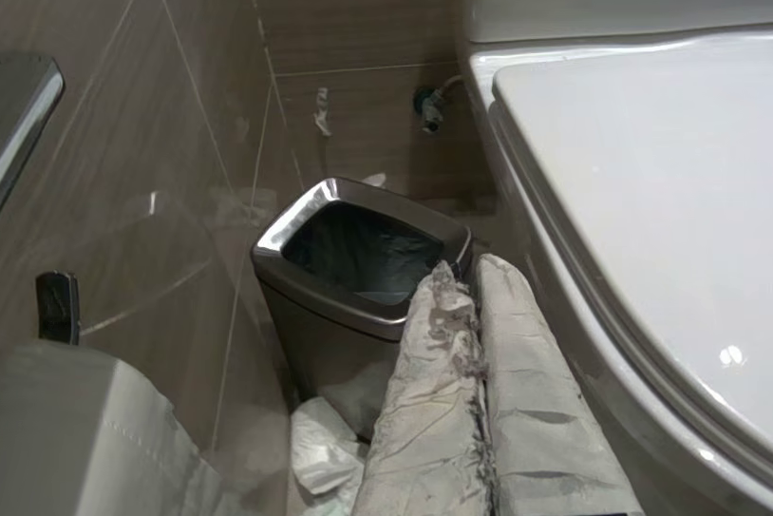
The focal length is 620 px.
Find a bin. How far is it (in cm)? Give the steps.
Location: (348, 251)
Edges: (291, 374), (400, 197)
Size in the image = √((400 - 291)² + (374 - 197)²) = 208 px
Real size ≈ 27.8 cm
Depth = focal length × real size / size in the image = 620 × 27.8 / 208 = 82.9 cm
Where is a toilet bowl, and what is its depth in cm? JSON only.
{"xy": [757, 189], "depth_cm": 47.7}
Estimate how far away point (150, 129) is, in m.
0.509
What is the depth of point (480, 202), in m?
1.183
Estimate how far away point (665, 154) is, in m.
0.510
